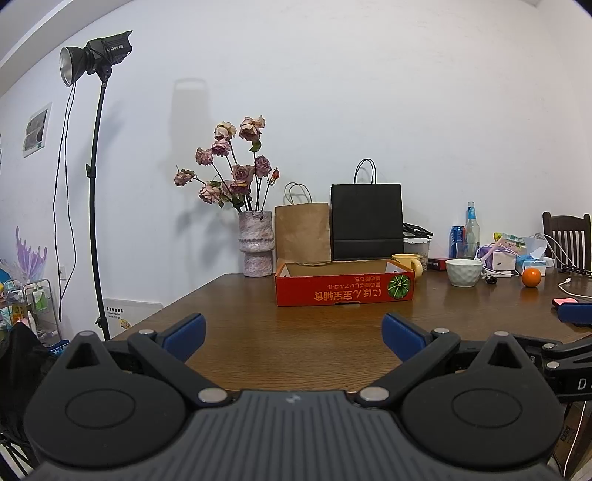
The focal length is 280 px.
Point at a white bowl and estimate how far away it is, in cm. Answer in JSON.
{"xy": [463, 273], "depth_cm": 65.6}
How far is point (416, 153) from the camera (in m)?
1.00
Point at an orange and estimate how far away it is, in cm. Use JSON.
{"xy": [531, 276], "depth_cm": 55.9}
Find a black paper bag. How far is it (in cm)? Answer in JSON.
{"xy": [366, 212], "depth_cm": 93.3}
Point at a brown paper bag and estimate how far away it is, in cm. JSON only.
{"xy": [303, 236], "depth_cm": 100.4}
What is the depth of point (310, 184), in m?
1.05
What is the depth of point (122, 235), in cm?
115.3
